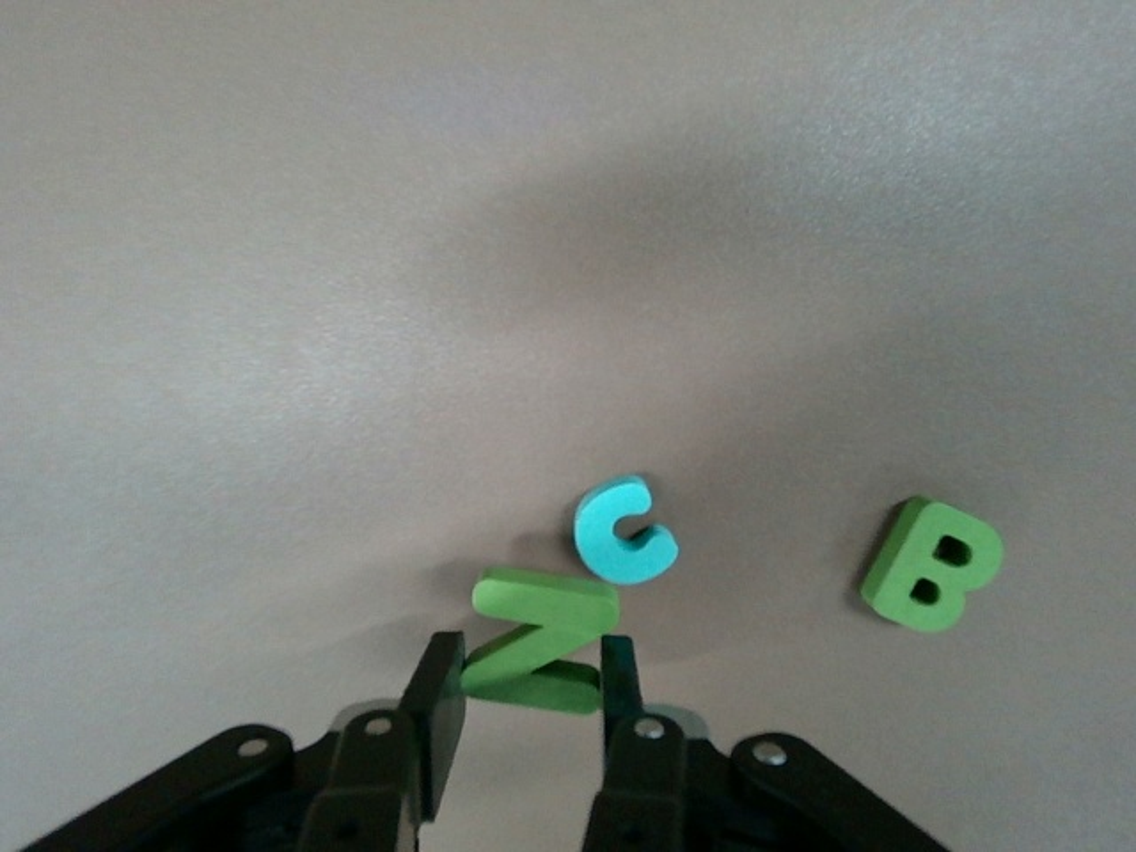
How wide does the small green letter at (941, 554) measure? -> 2.4 centimetres
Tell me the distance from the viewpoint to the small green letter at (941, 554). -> 17.1 centimetres
